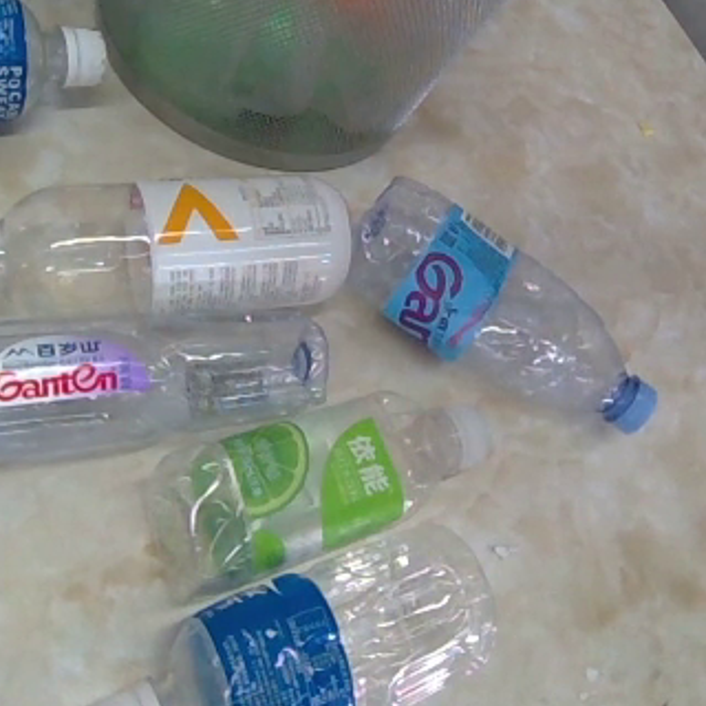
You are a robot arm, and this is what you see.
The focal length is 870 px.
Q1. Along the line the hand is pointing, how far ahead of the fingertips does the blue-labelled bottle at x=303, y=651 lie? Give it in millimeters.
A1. 150 millimeters

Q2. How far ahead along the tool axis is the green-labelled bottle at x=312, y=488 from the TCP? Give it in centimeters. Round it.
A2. 21 centimeters

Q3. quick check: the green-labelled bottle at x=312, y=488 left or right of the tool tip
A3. Left

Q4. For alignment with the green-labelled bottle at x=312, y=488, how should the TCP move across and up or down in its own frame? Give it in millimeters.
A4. 37 millimeters left, then 184 millimeters down

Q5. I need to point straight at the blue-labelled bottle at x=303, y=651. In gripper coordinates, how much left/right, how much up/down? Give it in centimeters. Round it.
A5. 4 centimeters left, then 21 centimeters down

